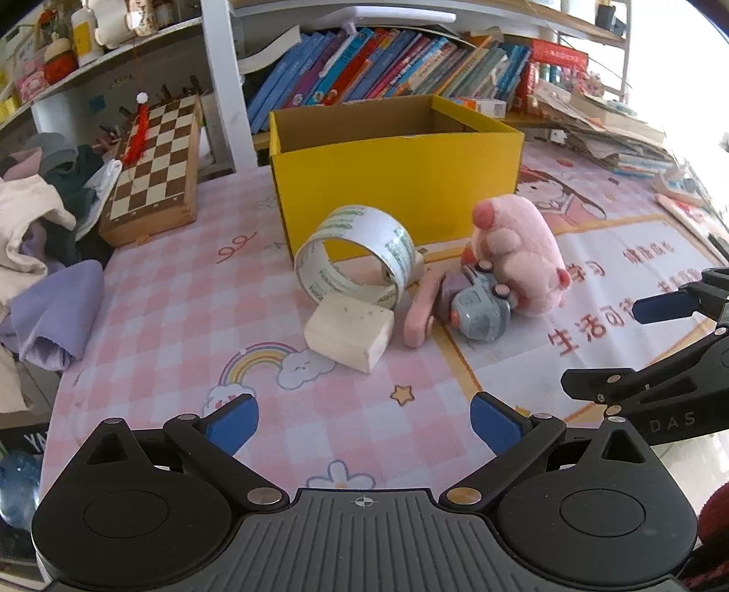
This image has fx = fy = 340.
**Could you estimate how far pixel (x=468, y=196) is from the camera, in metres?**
0.308 metres

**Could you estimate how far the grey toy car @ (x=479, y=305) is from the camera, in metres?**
0.228 metres

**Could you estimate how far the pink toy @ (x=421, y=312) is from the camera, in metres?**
0.243 metres

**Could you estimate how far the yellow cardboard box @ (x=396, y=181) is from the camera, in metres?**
0.279 metres

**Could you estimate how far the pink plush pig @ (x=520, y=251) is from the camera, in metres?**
0.240 metres

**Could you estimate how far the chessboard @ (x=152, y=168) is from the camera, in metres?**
0.391 metres

